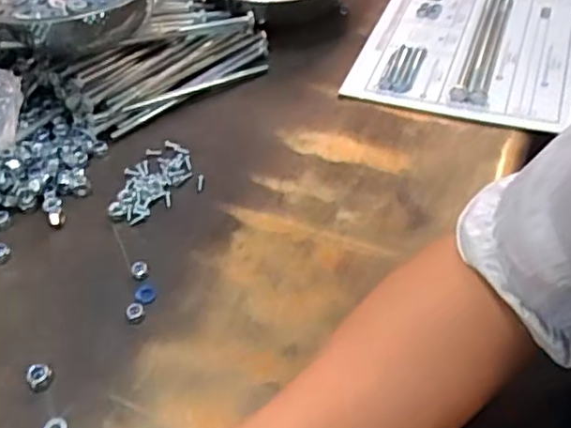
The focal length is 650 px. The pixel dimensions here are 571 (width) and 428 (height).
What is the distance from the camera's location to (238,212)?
1.939 ft

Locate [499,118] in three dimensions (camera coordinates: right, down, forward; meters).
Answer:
(0.213, -0.096, 0.665)

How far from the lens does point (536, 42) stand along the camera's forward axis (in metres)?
0.752

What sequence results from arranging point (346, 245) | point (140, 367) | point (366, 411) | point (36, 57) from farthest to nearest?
1. point (36, 57)
2. point (346, 245)
3. point (140, 367)
4. point (366, 411)

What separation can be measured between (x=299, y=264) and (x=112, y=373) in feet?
0.561

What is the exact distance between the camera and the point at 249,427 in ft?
1.014

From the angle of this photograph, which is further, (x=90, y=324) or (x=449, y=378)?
(x=90, y=324)

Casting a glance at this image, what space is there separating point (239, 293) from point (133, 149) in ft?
0.704

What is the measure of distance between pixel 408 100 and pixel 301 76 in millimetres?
122

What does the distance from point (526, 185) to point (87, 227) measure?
0.379 metres

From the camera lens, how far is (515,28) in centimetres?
77.4

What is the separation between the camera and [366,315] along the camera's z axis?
14.12 inches

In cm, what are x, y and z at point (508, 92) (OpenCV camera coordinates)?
(23.0, -12.7, 68.6)

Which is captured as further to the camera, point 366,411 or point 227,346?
point 227,346

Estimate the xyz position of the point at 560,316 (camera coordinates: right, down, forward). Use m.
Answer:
(0.146, 0.054, 0.370)

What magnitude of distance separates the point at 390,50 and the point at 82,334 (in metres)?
0.472

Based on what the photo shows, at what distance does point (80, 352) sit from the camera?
19.37 inches

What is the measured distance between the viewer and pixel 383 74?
28.24 inches

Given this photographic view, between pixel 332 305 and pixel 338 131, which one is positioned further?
pixel 338 131

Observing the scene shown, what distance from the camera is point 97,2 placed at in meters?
0.665

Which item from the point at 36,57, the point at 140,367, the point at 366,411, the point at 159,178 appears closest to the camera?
the point at 366,411

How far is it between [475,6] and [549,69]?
15.2cm

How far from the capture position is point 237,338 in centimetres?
49.4
